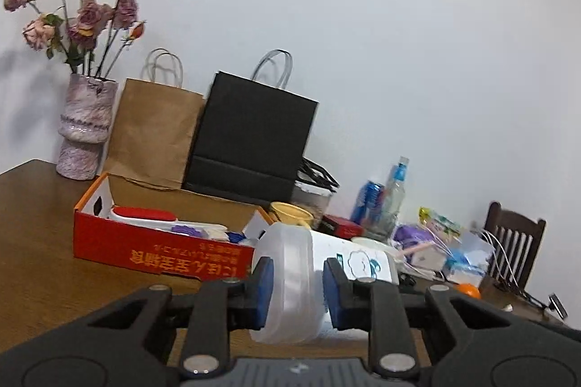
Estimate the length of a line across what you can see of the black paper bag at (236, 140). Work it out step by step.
Real size ≈ 26.4 cm
Endpoints: (195, 128), (302, 159)
Size in the image = √((302 - 195)² + (159 - 128)²) = 111 px
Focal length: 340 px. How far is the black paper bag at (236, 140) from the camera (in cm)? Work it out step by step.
Distance from the camera = focal length × real size / size in the image = 340 × 26.4 / 111 = 80.9 cm
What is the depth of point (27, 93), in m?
0.655
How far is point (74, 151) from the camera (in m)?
0.644
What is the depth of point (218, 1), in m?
0.755
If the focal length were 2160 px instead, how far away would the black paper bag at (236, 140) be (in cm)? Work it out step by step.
Distance from the camera = focal length × real size / size in the image = 2160 × 26.4 / 111 = 513.7 cm
